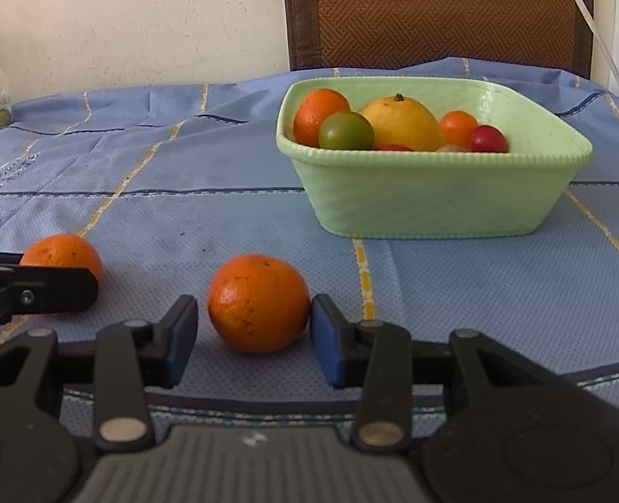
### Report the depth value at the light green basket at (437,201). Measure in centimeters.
~20.0 centimeters.

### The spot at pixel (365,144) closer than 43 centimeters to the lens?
Yes.

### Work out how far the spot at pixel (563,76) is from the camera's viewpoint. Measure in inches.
~17.0 inches.

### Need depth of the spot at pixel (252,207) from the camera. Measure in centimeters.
~25.4 centimeters.

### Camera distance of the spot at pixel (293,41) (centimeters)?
~44.0 centimeters.

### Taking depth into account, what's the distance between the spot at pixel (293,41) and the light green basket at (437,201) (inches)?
~12.8 inches.

